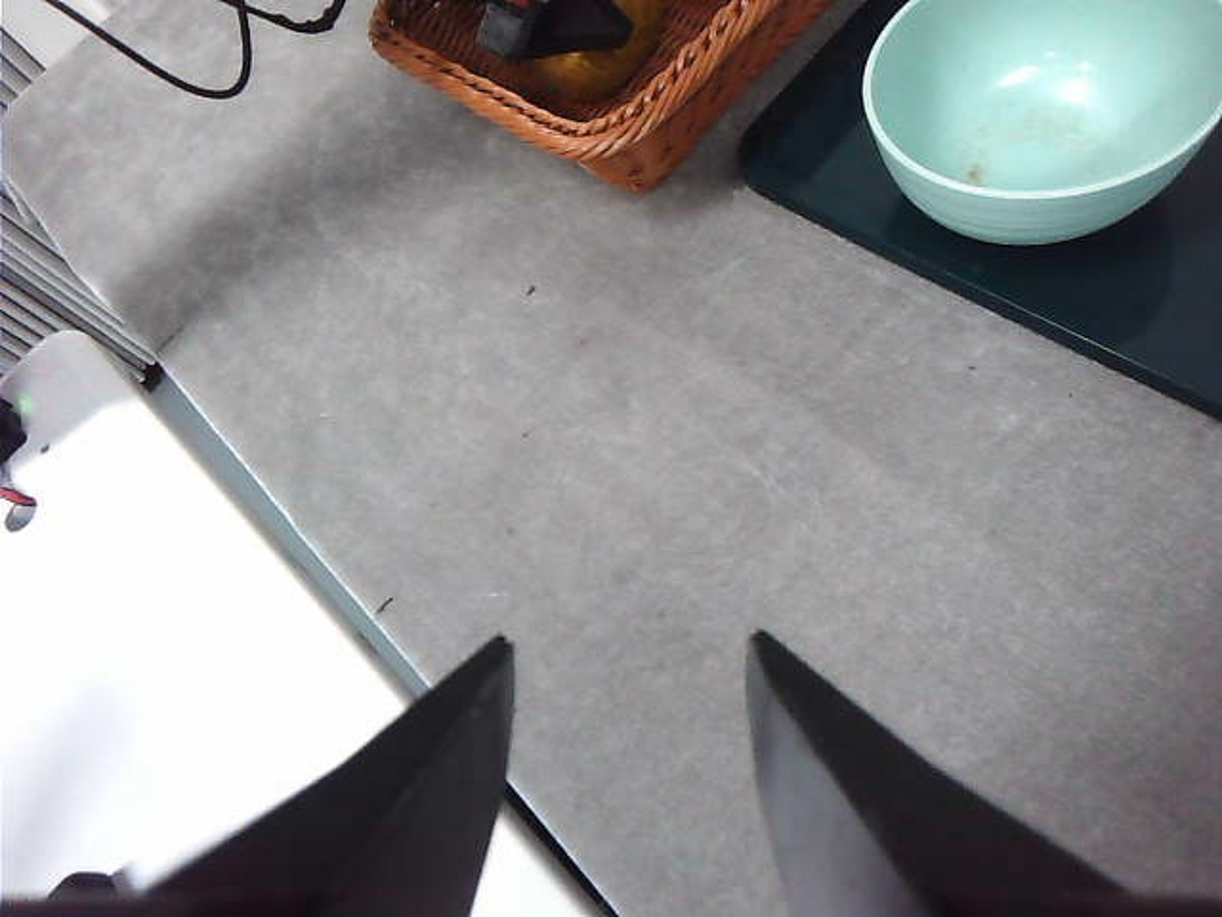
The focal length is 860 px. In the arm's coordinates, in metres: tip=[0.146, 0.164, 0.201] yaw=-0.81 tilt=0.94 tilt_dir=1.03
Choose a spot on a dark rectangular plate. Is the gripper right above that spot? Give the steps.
Dark rectangular plate: pixel (1127, 295)
Where the gripper would land: (820, 823)
Offset right in the picture ≈ 0.129 m
Offset up in the picture ≈ 0.172 m
Picture right, in the arm's axes = (cos(yaw), sin(yaw)) = (cos(-0.81), sin(-0.81)) = (0.689, -0.724)
Picture up, in the arm's axes = (-sin(yaw), cos(yaw)) = (0.724, 0.689)
Move = offset right * picture right + offset up * picture up = 0.129 * (0.689, -0.724) + 0.172 * (0.724, 0.689) = (0.213, 0.025) m
Goal = tip + move = (0.146, 0.164) + (0.213, 0.025) = (0.359, 0.189) m
Distance to move = sqrt(0.213^2 + 0.025^2) = 0.214 m
Lined up (within 0.02 m)? 0.214 >= 0.02, so no
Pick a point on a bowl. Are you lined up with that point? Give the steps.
Bowl: pixel (1033, 119)
Where the gripper would land: (820, 823)
Offset right in the picture ≈ 0.116 m
Offset up in the picture ≈ 0.260 m
Picture right, in the arm's axes = (cos(yaw), sin(yaw)) = (cos(-0.81), sin(-0.81)) = (0.689, -0.724)
Picture up, in the arm's axes = (-sin(yaw), cos(yaw)) = (0.724, 0.689)
Move = offset right * picture right + offset up * picture up = 0.116 * (0.689, -0.724) + 0.260 * (0.724, 0.689) = (0.268, 0.095) m
Goal = tip + move = (0.146, 0.164) + (0.268, 0.095) = (0.414, 0.259) m
Distance to move = sqrt(0.268^2 + 0.095^2) = 0.284 m
Lined up (within 0.02 m)? 0.284 >= 0.02, so no
